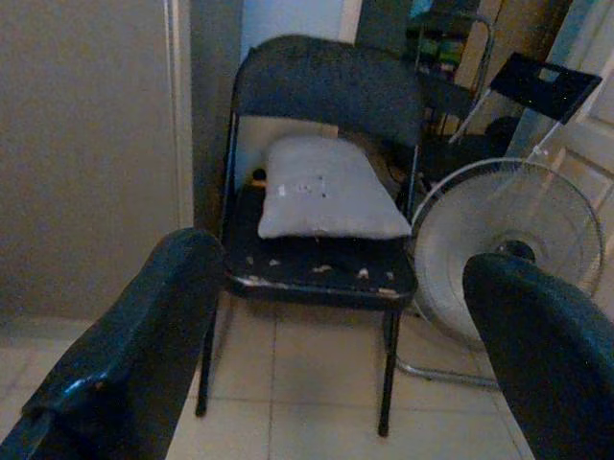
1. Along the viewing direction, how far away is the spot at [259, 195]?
87.4 cm
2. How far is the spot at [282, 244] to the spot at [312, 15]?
64.6 cm
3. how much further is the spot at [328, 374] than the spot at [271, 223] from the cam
23.3 cm
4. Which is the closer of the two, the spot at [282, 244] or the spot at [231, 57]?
The spot at [282, 244]
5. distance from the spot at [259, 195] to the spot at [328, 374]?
45.0 cm
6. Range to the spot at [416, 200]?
90.6 cm
